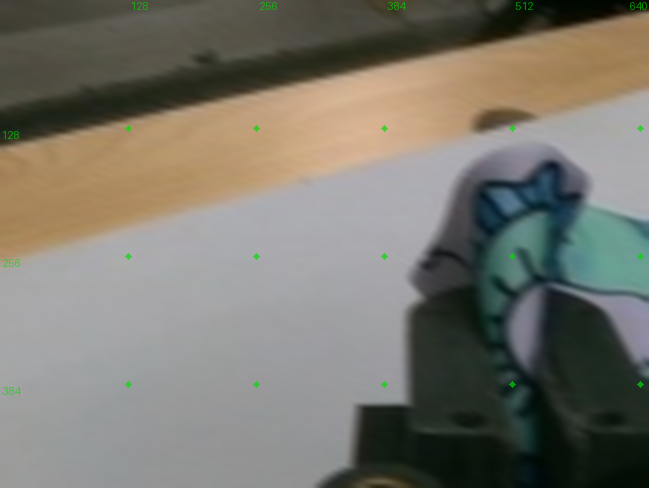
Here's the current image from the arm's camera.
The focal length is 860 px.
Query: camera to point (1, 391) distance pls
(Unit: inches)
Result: 12.1
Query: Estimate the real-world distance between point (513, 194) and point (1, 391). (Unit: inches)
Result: 9.8
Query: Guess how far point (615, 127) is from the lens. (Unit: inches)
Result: 18.2
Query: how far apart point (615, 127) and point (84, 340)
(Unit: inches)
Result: 11.9
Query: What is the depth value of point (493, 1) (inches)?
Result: 70.8
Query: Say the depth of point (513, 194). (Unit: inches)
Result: 4.2
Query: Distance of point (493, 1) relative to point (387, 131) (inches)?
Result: 56.4
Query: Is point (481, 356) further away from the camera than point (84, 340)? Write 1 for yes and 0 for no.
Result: 0
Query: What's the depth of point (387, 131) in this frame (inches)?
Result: 18.6
